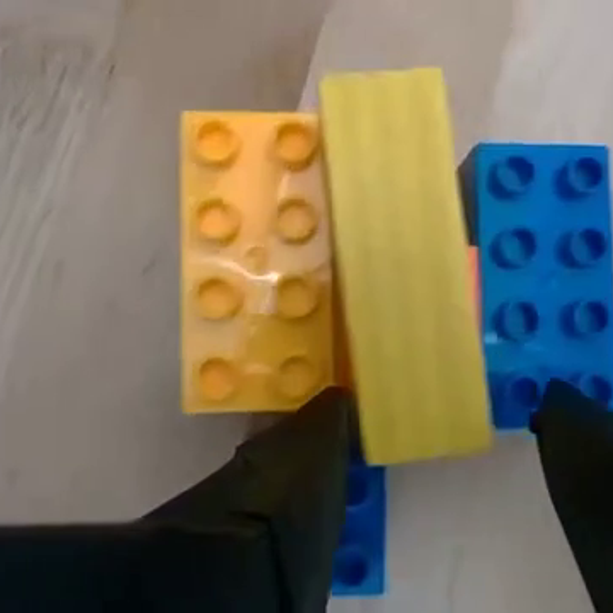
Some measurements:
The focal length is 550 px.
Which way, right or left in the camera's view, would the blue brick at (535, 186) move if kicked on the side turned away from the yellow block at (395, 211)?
Left.

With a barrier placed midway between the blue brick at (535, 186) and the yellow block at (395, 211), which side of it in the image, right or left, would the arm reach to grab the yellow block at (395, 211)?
Left.

